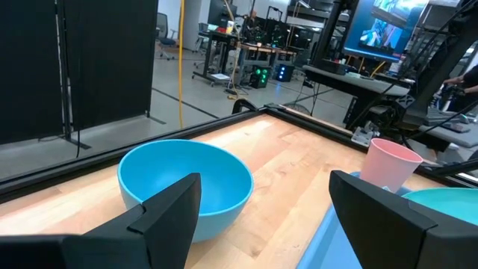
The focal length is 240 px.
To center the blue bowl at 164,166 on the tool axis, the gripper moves 11.7 cm to the left and 9.8 cm down.
